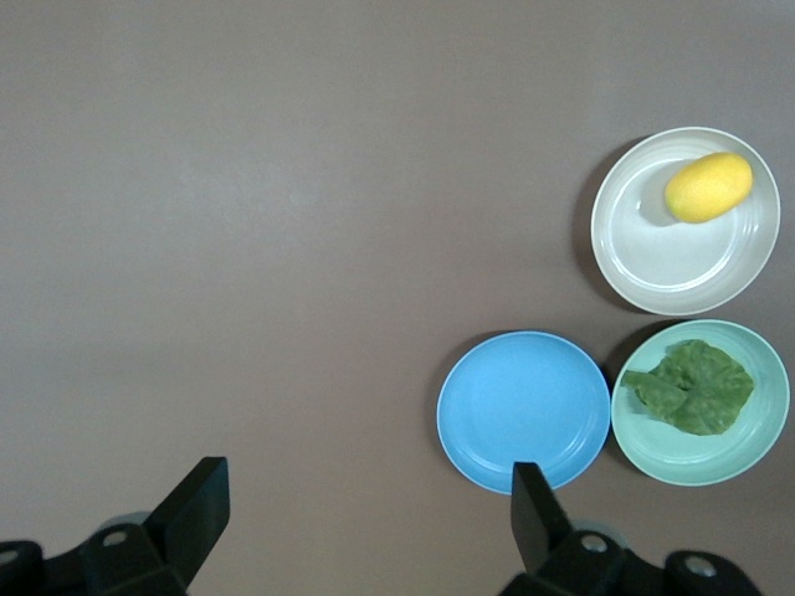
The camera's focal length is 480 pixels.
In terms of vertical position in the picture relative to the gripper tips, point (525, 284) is further up.
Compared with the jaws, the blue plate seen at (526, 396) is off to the right.
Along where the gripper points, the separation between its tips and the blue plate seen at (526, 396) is 39.2 cm.
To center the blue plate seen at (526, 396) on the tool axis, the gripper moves 15.5 cm to the right and 8.1 cm down.
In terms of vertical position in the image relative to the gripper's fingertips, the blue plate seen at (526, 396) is further up.
